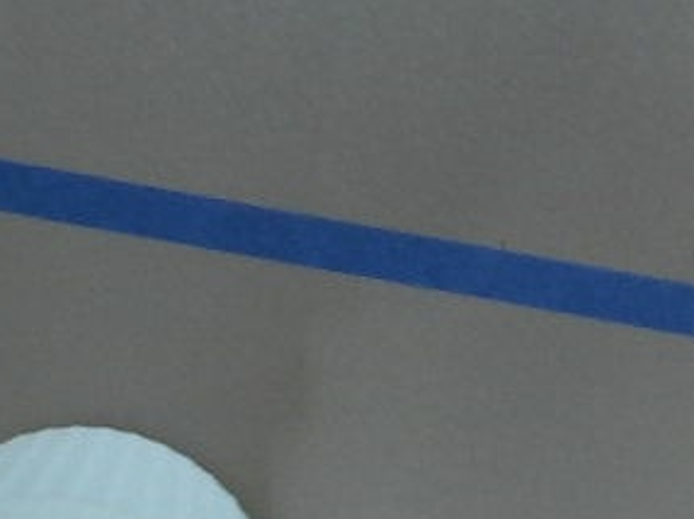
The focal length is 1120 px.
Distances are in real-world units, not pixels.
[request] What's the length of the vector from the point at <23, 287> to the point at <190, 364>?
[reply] 1.4 in
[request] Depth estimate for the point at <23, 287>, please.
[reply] 8.4 in
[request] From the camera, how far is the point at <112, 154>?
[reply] 8.4 in
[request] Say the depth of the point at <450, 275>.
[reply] 8.8 in
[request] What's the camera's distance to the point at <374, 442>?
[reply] 8.9 in
